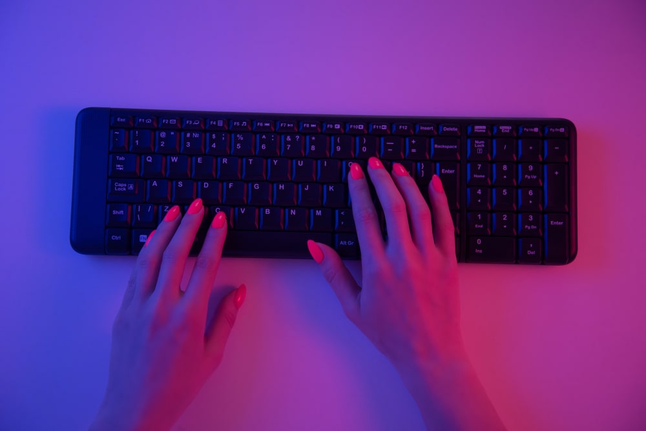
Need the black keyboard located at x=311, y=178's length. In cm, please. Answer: 38.0
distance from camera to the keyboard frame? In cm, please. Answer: 34.0
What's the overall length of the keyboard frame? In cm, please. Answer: 37.7
